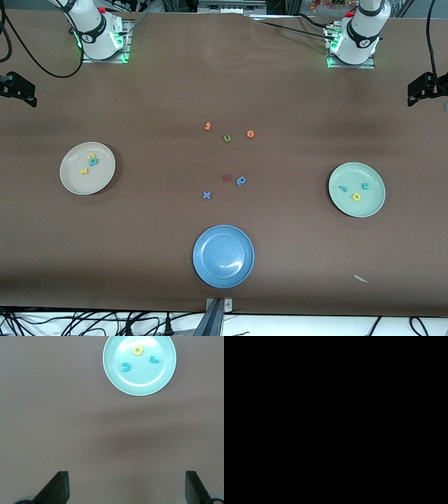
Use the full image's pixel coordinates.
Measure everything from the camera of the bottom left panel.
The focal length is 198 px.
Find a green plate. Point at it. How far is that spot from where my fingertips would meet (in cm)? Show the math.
Where the fingertips would meet: pixel (127, 475), depth ≈ 16.4 cm
Green plate: pixel (116, 375), depth ≈ 55.1 cm
Ahead = object depth - fingertip depth = 55.1 - 16.4 = 38.7 cm
Right of the fingertips ≈ -5.7 cm
Down from the fingertips ≈ -13.2 cm
Straight-line distance = √(ahead² + right² + down²) = √(38.7² + (-5.7)² + (-13.2)²) = 41.3 cm
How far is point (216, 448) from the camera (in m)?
0.604
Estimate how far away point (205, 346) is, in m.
0.547
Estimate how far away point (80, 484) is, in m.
0.628
